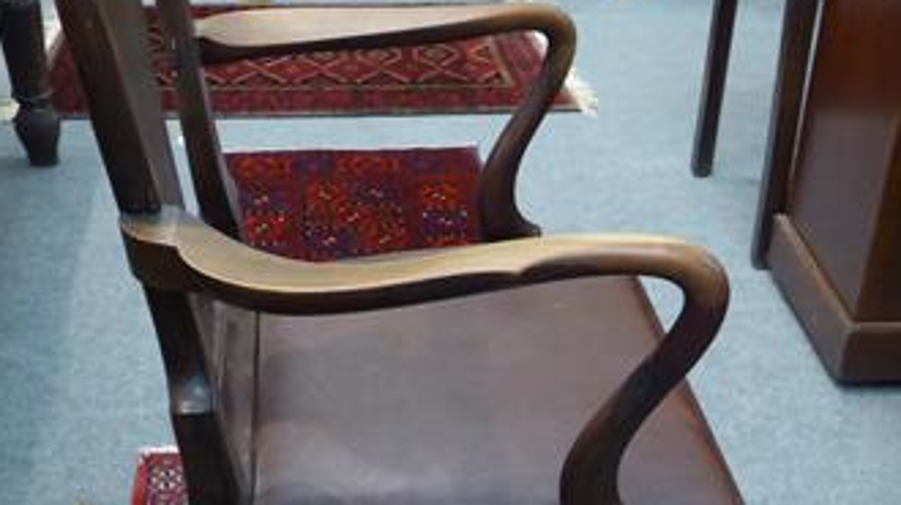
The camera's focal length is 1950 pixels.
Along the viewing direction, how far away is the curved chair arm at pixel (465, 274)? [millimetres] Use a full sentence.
The estimated depth of the curved chair arm at pixel (465, 274) from the camera is 1622 mm.
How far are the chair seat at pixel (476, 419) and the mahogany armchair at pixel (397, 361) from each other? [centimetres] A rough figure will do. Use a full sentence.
Between the chair seat at pixel (476, 419) and the mahogany armchair at pixel (397, 361), the distance is 13 cm.
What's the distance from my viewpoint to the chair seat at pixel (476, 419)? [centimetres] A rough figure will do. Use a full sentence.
The depth of the chair seat at pixel (476, 419) is 186 cm.
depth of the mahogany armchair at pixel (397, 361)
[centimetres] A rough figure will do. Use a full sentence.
Along the camera's viewing axis, the mahogany armchair at pixel (397, 361) is 194 cm out.
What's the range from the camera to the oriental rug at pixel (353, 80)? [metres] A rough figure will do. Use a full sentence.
The oriental rug at pixel (353, 80) lies at roughly 4.01 m from the camera.
